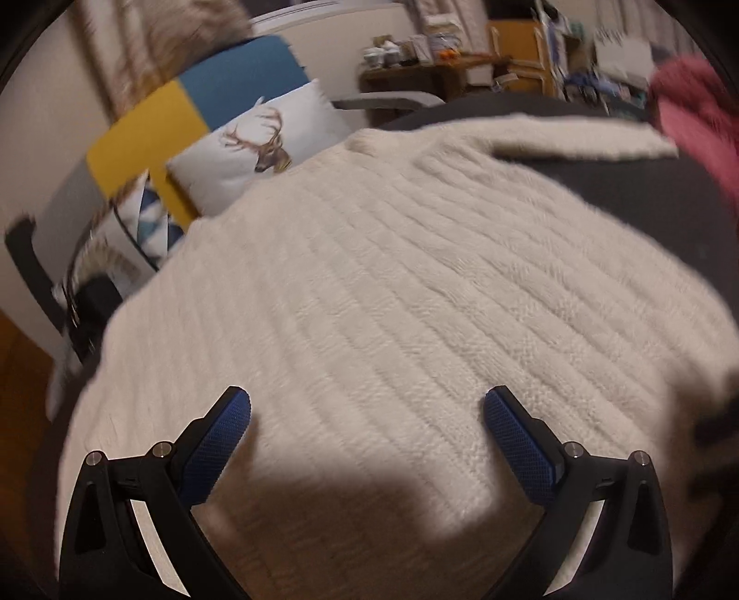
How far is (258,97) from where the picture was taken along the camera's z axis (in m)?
0.66

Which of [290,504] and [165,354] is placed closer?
[290,504]

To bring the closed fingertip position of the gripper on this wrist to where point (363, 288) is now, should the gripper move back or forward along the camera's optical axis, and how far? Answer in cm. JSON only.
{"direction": "forward", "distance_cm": 3.0}

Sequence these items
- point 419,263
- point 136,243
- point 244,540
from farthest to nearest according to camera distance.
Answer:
point 136,243 → point 419,263 → point 244,540

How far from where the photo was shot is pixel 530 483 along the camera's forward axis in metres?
0.06

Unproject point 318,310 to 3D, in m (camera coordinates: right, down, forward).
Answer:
(-0.025, 0.001, 0.159)

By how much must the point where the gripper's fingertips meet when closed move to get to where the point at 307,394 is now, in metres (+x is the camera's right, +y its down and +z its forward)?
(-0.027, 0.006, 0.001)

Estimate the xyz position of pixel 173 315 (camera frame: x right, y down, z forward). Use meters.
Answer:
(-0.166, 0.006, 0.212)

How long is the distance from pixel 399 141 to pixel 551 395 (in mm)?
262

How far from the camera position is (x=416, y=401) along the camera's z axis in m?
0.12

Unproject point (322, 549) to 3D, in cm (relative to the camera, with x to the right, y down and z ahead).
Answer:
(-1.7, 10.3, 8.9)

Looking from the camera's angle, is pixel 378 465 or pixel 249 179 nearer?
pixel 378 465

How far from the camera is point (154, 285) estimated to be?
0.867 ft

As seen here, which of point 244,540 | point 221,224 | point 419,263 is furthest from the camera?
point 221,224

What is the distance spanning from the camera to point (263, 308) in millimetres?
174

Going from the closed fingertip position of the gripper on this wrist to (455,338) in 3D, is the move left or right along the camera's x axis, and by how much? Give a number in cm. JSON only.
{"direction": "right", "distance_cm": 4.4}

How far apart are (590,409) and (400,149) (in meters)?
0.26

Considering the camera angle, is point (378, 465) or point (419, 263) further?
point (419, 263)

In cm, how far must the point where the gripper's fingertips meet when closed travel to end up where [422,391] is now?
2.8

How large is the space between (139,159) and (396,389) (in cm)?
93.8

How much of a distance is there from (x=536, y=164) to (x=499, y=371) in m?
0.20

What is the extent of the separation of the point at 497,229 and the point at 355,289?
9.5 centimetres

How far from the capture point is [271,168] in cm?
66.1

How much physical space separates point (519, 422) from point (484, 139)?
239mm

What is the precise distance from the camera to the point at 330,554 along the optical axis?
87 millimetres

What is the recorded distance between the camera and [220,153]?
60.1 centimetres

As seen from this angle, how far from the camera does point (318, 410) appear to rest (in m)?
0.13
